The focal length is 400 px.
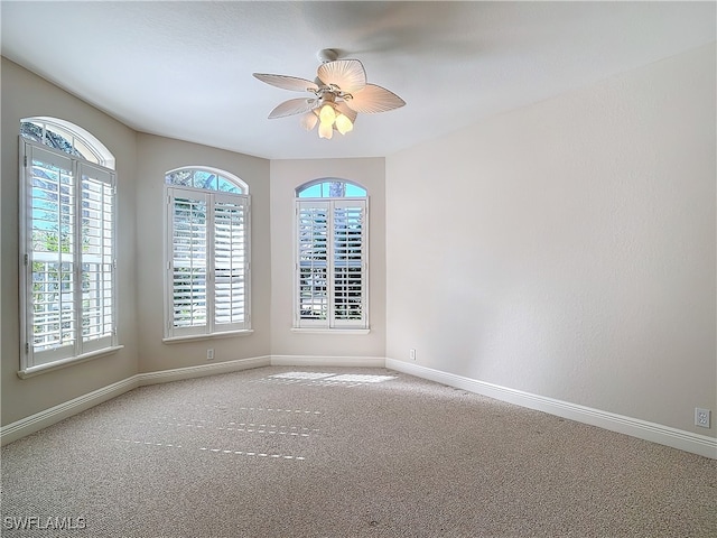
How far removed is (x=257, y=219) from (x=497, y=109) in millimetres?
3197

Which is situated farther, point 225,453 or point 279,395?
point 279,395

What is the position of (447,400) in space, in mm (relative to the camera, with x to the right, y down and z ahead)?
(878, 1298, 3990)

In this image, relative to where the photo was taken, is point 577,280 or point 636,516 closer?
point 636,516

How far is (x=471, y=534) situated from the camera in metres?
1.97

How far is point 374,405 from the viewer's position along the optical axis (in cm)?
387

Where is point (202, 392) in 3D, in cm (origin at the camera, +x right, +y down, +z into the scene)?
(-165, 131, 427)

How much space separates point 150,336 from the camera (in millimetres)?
4570

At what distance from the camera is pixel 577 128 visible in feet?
11.2

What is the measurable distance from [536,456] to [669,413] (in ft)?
3.52

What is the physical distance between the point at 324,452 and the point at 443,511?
3.24ft

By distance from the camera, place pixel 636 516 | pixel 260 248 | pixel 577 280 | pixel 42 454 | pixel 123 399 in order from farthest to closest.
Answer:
pixel 260 248, pixel 123 399, pixel 577 280, pixel 42 454, pixel 636 516

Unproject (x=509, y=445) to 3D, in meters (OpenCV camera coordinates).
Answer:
(1.10, 1.29, 2.96)

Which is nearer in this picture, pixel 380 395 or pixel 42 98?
pixel 42 98

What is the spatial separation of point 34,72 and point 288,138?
2284mm

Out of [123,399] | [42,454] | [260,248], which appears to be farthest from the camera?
[260,248]

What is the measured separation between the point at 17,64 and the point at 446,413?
439 cm

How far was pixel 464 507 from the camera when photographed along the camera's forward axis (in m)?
2.18

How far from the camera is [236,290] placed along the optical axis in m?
5.16

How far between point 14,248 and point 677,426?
16.4 ft

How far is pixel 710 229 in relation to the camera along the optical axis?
2.74 m

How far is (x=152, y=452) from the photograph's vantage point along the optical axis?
286 cm

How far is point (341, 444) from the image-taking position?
2988 mm
